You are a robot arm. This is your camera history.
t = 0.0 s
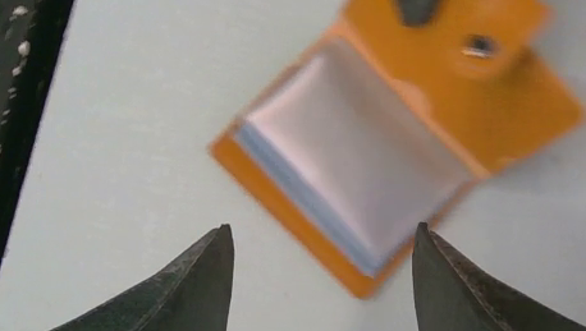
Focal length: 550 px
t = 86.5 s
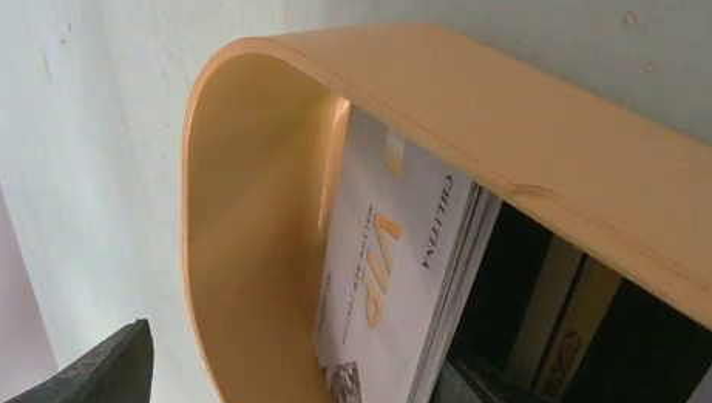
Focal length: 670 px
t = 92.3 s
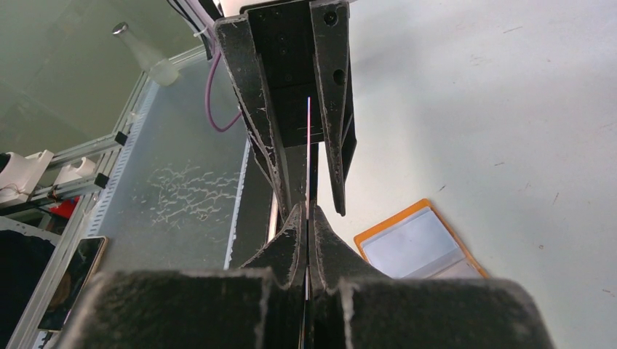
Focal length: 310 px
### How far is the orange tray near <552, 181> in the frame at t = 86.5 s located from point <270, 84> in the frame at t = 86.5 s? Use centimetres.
7.5

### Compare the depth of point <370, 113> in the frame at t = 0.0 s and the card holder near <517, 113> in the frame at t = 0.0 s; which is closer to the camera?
card holder near <517, 113> in the frame at t = 0.0 s

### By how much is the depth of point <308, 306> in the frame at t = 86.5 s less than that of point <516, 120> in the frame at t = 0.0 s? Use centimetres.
3.9

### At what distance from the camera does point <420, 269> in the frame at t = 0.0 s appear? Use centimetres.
13.6

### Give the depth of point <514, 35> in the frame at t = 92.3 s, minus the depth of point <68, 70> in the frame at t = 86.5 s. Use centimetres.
11.4

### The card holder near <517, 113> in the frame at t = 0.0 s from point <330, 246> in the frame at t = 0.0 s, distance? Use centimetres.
10.6

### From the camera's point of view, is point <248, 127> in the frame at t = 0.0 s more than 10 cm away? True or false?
True

